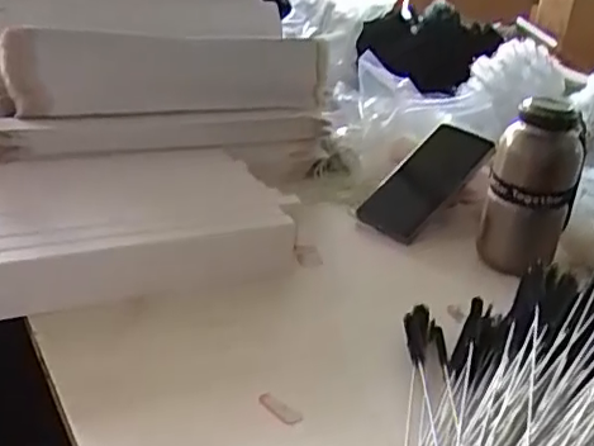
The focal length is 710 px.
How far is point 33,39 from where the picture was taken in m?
0.773

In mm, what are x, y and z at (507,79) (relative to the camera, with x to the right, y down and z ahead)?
(241, -164, 814)

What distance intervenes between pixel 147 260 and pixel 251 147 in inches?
8.94

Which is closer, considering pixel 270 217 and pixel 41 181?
pixel 270 217

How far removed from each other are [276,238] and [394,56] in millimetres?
529

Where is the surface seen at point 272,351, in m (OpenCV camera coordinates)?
(-0.019, 0.101, 0.562)

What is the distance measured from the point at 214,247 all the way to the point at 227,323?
72 millimetres

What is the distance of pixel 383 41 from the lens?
110.5cm

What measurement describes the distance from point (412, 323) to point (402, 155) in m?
0.264

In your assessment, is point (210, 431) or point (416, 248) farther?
point (416, 248)

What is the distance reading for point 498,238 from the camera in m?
0.677

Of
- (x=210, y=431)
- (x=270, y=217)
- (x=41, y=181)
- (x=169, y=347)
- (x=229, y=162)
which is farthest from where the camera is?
(x=229, y=162)

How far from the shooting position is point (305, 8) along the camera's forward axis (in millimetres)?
1101

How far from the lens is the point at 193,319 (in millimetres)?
583

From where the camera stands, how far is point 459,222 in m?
0.735

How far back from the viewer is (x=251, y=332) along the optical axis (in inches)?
22.94

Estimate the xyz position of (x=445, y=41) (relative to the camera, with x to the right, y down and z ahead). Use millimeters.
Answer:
(217, -266, 1043)

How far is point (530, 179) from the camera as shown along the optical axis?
2.092ft

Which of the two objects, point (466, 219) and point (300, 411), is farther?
point (466, 219)

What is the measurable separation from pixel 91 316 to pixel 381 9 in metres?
0.670

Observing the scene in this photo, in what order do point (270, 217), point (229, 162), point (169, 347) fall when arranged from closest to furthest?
1. point (169, 347)
2. point (270, 217)
3. point (229, 162)

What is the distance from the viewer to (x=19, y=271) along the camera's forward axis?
1.813 ft

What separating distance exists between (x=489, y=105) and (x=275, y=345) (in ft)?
1.330
